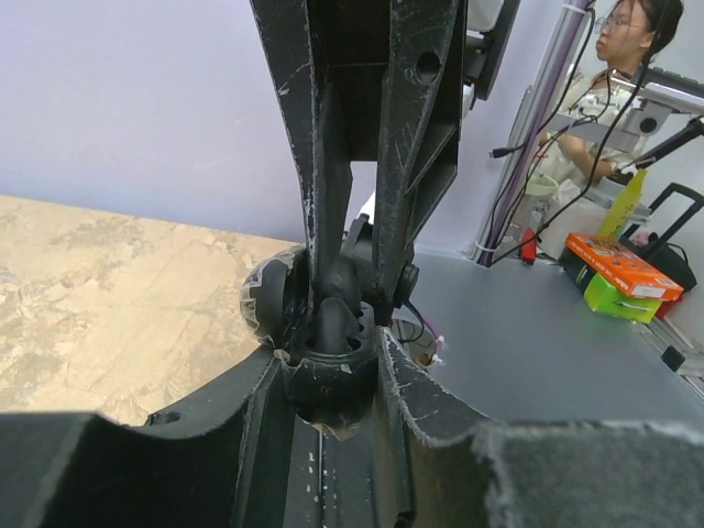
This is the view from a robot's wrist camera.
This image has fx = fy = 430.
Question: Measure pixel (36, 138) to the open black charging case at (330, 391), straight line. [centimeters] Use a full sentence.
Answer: From pixel (36, 138) to the open black charging case at (330, 391) it is 77.6 centimeters.

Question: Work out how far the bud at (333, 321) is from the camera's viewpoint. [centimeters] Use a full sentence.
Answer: The bud at (333, 321) appears at a camera distance of 12.2 centimeters.

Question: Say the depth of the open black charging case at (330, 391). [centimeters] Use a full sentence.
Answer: Relative to the camera, the open black charging case at (330, 391) sits at a depth of 10.3 centimeters.

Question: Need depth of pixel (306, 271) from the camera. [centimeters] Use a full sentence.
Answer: Judging by eye, pixel (306, 271) is 13.8 centimeters from the camera.

